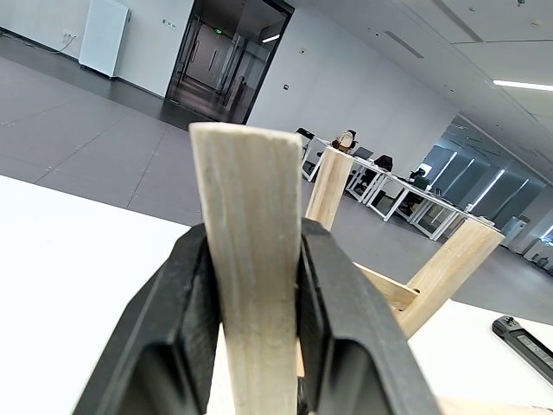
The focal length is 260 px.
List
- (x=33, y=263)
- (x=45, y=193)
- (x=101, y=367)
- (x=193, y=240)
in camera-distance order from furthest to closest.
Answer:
1. (x=45, y=193)
2. (x=33, y=263)
3. (x=193, y=240)
4. (x=101, y=367)

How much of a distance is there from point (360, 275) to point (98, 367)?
57 millimetres

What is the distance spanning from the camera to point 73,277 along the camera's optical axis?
0.895ft

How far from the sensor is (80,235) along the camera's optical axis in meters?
0.328

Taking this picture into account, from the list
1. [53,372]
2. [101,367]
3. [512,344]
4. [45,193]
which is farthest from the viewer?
[512,344]

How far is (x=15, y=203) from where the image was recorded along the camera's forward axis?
0.319m

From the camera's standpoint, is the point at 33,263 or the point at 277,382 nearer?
the point at 277,382

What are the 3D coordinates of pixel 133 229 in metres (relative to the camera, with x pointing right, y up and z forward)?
(-0.201, -0.019, 0.380)

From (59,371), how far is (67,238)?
0.168 m

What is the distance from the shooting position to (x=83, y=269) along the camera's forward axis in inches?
11.32

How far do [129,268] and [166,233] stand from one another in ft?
0.319

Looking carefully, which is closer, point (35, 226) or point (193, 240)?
point (193, 240)

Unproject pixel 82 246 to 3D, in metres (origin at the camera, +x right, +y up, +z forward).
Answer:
(-0.226, -0.036, 0.313)

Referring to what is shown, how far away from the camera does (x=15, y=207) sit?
315 mm

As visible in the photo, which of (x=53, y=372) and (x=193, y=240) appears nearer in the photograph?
(x=193, y=240)

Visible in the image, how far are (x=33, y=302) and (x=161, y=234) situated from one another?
0.585 ft

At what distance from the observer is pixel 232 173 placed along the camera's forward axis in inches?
2.45

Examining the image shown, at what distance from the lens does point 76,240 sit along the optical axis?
1.040ft

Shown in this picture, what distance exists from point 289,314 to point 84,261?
1.017ft

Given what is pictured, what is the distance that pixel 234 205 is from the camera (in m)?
0.065

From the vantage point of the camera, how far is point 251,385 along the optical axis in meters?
0.089

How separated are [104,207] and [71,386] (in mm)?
263

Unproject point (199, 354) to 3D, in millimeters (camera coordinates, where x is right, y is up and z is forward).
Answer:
(-17, -33, 62)
